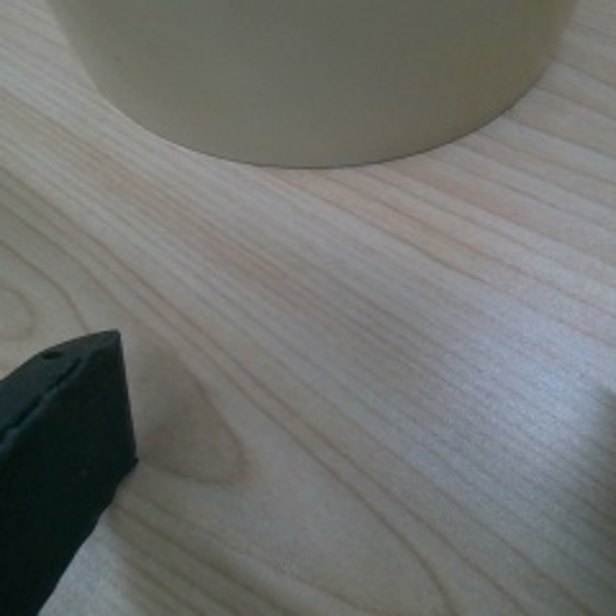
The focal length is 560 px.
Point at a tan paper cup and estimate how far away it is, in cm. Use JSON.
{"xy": [273, 83], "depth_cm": 10.4}
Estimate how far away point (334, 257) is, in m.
0.115
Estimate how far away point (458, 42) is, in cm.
10.4
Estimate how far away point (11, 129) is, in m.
0.131
